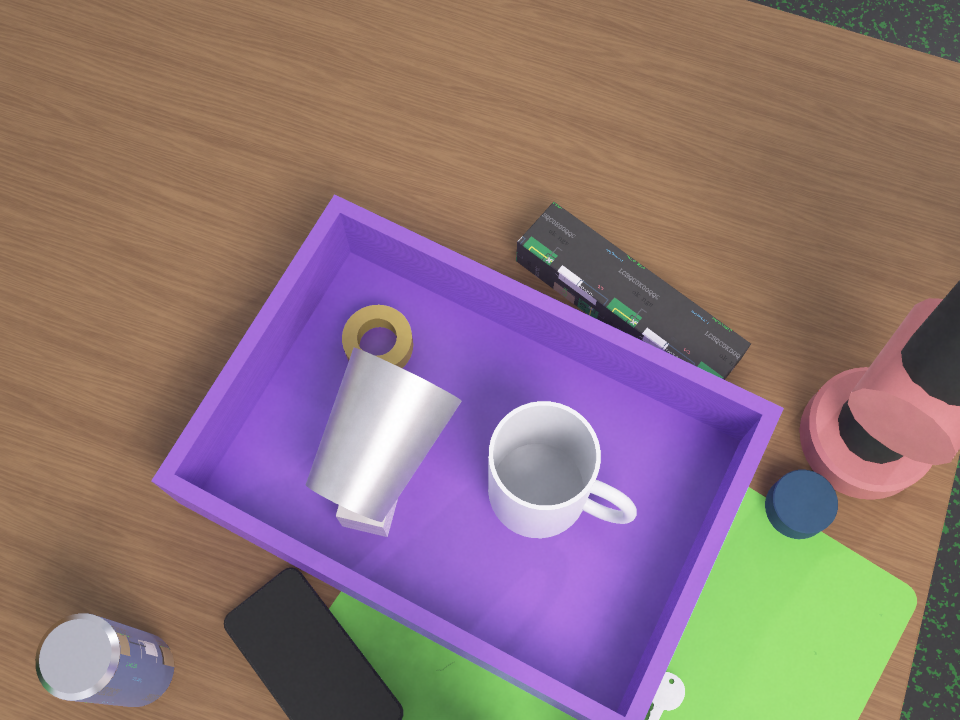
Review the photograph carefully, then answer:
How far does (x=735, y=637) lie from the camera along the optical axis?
0.801 m

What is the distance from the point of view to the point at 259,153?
94.3 centimetres

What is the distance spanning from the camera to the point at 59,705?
0.787 meters

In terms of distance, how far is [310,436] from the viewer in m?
0.852

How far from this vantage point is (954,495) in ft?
5.209

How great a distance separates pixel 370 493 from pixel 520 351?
0.202 metres

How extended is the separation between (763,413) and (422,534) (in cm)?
27.2

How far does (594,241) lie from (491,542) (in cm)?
25.5

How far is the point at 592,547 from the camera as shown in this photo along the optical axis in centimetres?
82.1

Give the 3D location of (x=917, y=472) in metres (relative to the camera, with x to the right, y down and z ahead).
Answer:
(0.330, 0.085, 0.808)

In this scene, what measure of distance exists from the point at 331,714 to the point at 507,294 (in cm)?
33.5

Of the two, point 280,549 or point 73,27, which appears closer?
point 280,549

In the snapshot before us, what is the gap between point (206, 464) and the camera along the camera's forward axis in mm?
819

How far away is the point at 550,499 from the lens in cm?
83.0

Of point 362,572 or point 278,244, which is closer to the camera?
point 362,572

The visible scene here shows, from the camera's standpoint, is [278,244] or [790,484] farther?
[278,244]

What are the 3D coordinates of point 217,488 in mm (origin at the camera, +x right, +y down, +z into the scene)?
(-205, 101, 838)
